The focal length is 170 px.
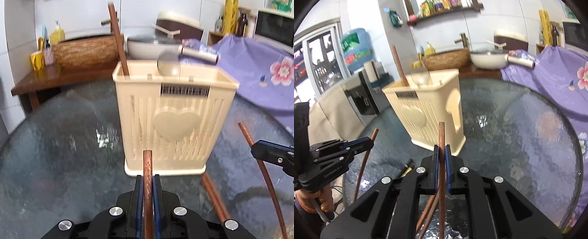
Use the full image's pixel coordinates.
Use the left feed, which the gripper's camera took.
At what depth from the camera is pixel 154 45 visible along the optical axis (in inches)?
27.68

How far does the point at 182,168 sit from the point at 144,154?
0.13 m

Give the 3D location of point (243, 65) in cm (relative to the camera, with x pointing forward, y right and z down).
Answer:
(78.7, 54.4, -32.1)

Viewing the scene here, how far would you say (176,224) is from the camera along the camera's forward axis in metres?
0.07

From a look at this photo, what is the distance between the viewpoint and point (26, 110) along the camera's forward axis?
29.37 inches

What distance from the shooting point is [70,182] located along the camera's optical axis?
0.761ft

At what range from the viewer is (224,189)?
228 mm

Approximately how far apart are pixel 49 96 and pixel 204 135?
86.7cm

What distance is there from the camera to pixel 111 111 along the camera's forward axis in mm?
416

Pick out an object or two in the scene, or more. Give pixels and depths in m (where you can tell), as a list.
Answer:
- cream utensil holder (173, 127): 0.198 m
- brown chopstick (148, 197): 0.113 m
- round glass table (54, 160)
- spoon (168, 64): 0.206 m

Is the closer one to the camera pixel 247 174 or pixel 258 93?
pixel 247 174

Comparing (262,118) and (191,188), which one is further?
(262,118)

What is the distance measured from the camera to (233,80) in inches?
7.16

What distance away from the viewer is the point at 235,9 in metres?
0.88

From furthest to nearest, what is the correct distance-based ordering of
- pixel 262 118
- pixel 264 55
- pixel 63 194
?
1. pixel 264 55
2. pixel 262 118
3. pixel 63 194

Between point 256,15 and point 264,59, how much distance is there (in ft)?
1.25

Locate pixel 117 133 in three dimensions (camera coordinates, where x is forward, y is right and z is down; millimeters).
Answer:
(340, -60, 29)

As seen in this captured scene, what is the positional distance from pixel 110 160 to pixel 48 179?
4.66 inches
